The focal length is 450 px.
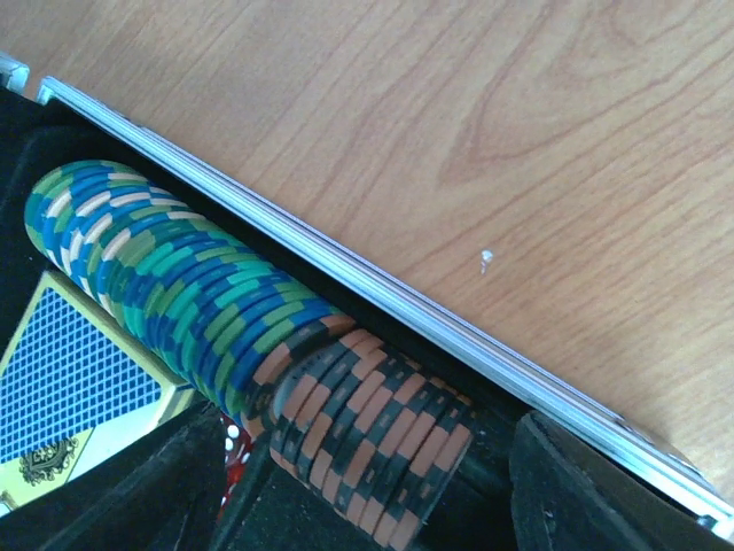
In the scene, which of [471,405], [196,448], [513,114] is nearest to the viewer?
[196,448]

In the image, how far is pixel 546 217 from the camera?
4.80 inches

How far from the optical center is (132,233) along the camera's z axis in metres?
0.123

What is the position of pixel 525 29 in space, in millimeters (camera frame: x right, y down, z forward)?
(44, -68, 124)

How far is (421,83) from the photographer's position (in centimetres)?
13.3

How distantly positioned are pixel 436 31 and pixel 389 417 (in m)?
0.110

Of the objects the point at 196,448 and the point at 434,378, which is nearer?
the point at 196,448

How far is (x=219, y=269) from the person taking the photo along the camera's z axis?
11.6 centimetres

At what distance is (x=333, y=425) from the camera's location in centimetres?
9.6

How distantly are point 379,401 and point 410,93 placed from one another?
90 millimetres

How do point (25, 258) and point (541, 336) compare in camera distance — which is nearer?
point (541, 336)

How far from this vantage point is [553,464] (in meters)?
0.075

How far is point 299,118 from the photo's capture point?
5.75 inches

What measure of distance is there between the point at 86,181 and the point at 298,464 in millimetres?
103

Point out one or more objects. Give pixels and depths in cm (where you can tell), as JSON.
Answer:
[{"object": "blue-backed card", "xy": [69, 402], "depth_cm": 13.8}, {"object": "red die", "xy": [235, 450]}]

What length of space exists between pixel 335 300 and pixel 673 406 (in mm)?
90

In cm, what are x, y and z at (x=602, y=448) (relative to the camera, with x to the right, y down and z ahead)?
(5.0, 3.7, 9.3)

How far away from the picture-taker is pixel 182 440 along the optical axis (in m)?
0.074
